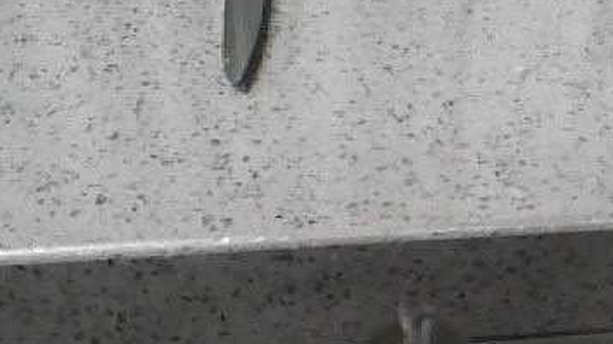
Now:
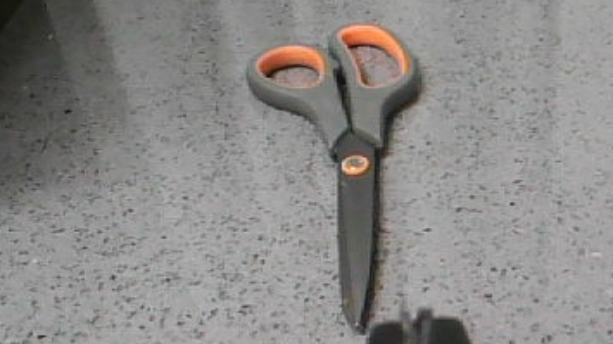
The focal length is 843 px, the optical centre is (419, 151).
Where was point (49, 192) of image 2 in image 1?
out of view
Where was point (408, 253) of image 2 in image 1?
[302, 30]
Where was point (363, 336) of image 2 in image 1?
[245, 95]
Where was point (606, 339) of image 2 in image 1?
[512, 106]
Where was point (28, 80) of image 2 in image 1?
out of view
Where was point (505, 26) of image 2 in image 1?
out of view
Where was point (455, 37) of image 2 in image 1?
out of view
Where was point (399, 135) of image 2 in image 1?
out of view
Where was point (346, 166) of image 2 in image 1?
out of view
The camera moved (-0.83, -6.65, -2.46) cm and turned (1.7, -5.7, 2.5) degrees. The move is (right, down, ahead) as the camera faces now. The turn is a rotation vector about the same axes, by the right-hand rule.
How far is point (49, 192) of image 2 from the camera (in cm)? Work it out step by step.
In image 1: out of view, so can't triangulate
Estimated depth ≈ 34.4 cm
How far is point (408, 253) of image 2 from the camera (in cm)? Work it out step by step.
In image 1: (302, 30)
Lens distortion: small
With the camera's turn undone = (302, 30) rotated by (-1.7, 5.7, -2.5) degrees = (382, 60)
Shift in y = 60 - 253 = -193 px
Pixels from centre = 60 - 151 = -91 px
Depth = (focal length * move down - pixels from centre * move ahead) / shift = (843 * (-6.65) - (-91) * (-2.46)) / (-193) = (-5605.95 - 223.86) / (-193) = -5829.81 / (-193) = 30.2 cm
